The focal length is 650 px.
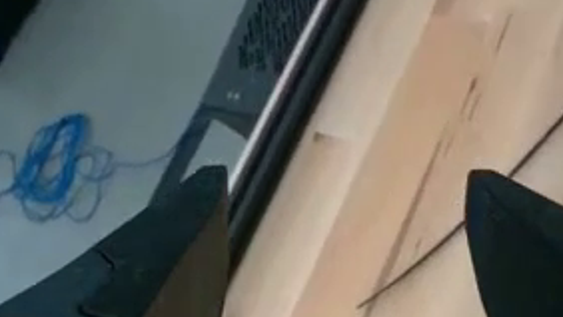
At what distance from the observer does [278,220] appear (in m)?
0.435

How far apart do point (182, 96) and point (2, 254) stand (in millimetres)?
729

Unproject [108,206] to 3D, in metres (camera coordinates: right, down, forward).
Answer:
(-0.465, 0.125, 1.778)

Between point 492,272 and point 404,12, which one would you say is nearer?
point 492,272

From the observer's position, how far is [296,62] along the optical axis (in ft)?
1.495

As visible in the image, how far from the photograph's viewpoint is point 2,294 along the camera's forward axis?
6.184 feet

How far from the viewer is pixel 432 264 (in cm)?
37.0

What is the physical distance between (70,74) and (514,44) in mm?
1902

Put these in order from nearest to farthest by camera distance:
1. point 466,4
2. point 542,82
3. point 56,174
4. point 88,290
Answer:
point 88,290, point 542,82, point 466,4, point 56,174

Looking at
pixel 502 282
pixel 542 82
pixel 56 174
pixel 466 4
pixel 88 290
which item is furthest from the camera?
pixel 56 174

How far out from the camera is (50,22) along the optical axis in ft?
7.464

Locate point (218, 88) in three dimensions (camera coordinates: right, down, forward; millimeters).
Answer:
(-86, -97, 889)

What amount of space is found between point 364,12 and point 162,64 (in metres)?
1.477

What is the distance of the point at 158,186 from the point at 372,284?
1.367m

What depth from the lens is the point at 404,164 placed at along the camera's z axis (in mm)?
400

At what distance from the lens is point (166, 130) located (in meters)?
1.762

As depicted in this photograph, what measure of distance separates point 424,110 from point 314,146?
79 mm

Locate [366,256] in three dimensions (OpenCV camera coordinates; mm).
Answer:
(51, 57, 393)

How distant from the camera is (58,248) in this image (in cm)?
182.6

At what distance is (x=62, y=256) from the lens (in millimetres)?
1808

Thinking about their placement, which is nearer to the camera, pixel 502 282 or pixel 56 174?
pixel 502 282

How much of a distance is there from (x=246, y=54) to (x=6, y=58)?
5.734 feet

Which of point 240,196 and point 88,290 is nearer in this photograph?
point 88,290
